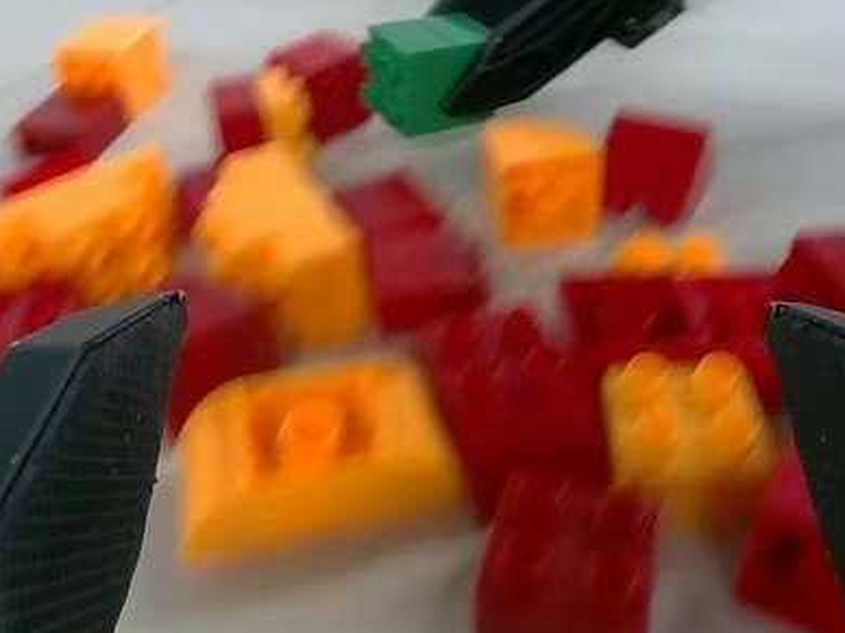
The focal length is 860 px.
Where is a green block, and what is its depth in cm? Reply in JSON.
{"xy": [419, 59], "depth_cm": 29.5}
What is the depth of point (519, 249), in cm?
27.1
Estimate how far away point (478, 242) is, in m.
0.276
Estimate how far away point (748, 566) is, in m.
0.162
